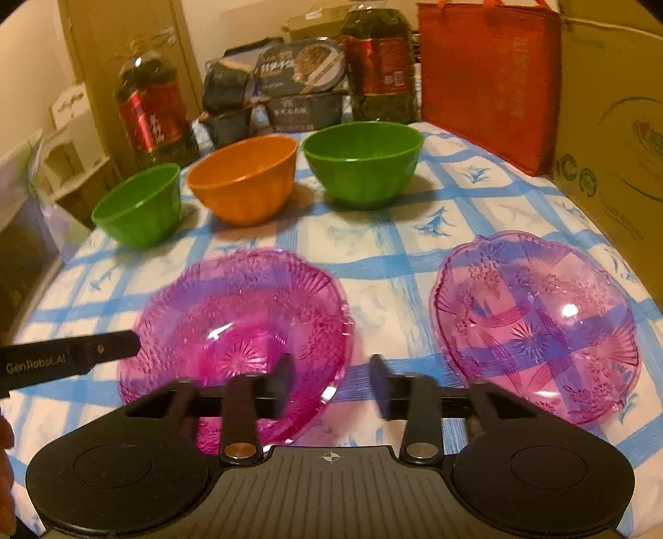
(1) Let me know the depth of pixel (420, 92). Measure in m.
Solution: Close to 0.591 metres.
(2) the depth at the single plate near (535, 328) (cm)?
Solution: I'd estimate 21.7 centimetres.
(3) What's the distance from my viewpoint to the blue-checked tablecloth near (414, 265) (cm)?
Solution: I'd estimate 28.6 centimetres.
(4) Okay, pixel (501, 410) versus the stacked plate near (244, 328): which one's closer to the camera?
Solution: Going with pixel (501, 410).
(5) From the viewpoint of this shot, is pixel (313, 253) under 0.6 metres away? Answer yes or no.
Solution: yes
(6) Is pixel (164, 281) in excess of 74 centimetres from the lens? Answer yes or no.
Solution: no
